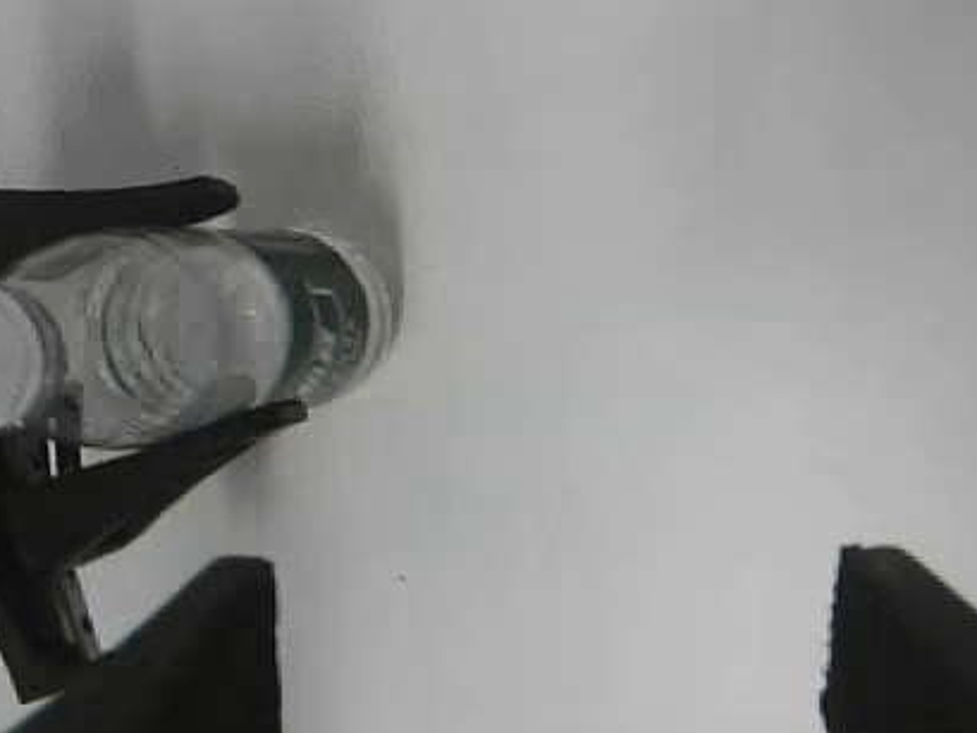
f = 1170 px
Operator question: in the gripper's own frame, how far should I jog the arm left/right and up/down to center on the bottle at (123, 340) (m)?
left: 0.096 m / down: 0.027 m

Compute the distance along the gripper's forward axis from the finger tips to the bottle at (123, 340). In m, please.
~0.152 m

